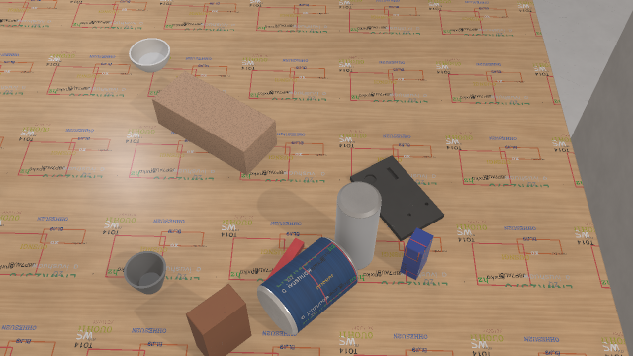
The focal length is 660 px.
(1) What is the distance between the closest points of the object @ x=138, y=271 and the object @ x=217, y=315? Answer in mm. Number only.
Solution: 85
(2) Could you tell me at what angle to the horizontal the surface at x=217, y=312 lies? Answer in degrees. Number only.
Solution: 0
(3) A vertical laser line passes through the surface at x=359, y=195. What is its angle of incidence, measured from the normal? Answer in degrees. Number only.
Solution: 0
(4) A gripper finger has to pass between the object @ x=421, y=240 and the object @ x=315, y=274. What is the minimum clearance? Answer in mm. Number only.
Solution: 64
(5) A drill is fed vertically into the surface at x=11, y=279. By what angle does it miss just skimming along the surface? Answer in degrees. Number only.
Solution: 90
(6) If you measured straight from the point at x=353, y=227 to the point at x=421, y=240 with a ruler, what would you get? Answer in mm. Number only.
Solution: 97
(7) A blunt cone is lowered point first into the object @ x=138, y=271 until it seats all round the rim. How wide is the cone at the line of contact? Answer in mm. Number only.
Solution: 47
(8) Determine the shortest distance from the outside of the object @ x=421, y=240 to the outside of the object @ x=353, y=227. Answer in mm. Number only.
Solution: 39
